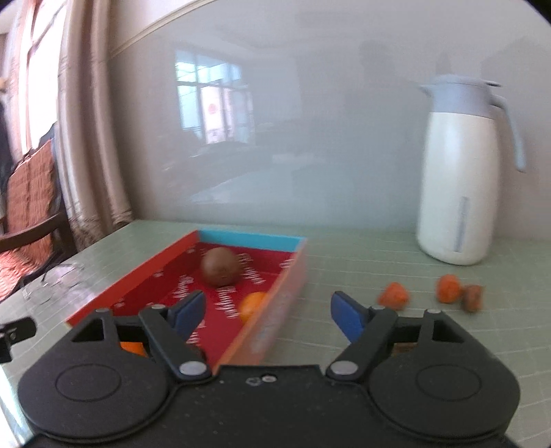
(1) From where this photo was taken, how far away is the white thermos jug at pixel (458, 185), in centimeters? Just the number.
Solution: 26.1
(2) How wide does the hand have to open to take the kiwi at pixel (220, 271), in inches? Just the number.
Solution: 1.9
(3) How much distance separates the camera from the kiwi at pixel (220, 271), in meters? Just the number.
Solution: 0.304
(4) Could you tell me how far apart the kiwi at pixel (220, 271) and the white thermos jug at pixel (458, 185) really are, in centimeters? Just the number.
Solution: 32.2
